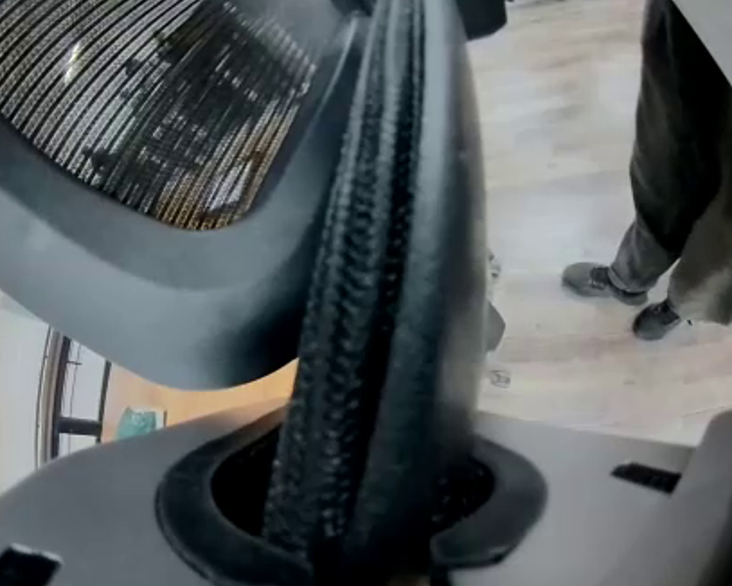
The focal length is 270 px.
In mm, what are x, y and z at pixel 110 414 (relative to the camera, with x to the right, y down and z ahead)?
(-871, 445, 679)

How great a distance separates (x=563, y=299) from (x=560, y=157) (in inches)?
23.85

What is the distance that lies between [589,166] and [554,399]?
0.913 metres

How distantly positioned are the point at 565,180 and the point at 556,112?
390mm

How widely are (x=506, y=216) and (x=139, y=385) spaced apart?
1.379 m

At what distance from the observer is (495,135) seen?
43.28 inches

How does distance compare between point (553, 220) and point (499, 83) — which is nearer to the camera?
point (553, 220)

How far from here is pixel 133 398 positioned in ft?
1.911

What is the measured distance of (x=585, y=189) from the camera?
2.847ft

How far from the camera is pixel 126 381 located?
0.634 m

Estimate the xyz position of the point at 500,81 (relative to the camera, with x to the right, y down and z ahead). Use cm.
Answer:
(74.4, -111.1, 112.9)

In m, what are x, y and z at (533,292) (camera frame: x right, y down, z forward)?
(0.614, 0.004, 0.918)

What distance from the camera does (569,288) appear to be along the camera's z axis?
854 mm

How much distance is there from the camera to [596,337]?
0.780m

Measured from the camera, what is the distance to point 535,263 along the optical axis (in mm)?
933

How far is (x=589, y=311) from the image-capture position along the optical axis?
80.7 centimetres

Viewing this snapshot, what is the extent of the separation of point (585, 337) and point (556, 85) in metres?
1.198

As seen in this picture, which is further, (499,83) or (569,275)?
(499,83)

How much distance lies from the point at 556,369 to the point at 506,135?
102.0 centimetres

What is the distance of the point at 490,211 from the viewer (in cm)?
105.7
